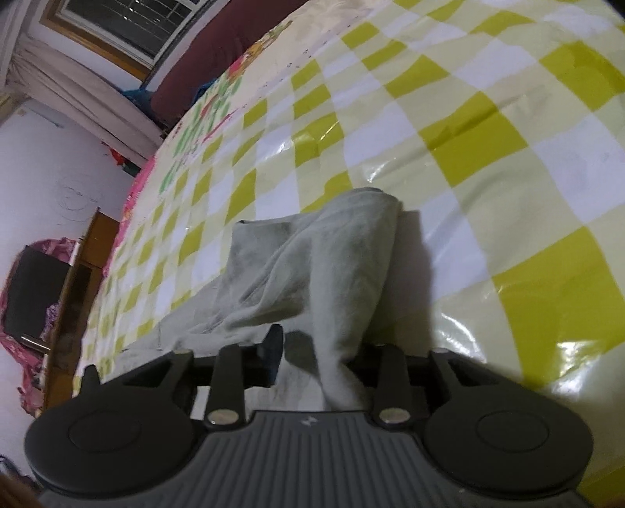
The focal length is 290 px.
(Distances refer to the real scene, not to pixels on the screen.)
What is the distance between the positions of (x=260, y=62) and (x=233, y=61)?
1416mm

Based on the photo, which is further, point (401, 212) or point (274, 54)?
point (274, 54)

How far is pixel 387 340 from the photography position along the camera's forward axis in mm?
140

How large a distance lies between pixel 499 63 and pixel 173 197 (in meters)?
0.599

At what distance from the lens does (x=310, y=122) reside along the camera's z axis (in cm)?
29.8

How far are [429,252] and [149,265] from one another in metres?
0.501

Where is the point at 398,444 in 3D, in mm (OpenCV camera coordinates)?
(18, 36, 48)

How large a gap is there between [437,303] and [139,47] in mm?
2825

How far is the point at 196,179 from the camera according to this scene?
19.09 inches

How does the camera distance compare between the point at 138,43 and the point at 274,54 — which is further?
the point at 138,43

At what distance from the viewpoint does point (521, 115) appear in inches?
4.82

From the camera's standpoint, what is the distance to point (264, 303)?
160 millimetres

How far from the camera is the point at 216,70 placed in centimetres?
166.1

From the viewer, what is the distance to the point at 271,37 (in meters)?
0.714

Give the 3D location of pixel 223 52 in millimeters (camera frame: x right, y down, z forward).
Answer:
(-583, -1449, 1569)

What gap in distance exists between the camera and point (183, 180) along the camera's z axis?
547mm

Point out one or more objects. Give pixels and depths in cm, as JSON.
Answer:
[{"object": "wooden cabinet", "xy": [74, 281], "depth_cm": 127.9}]
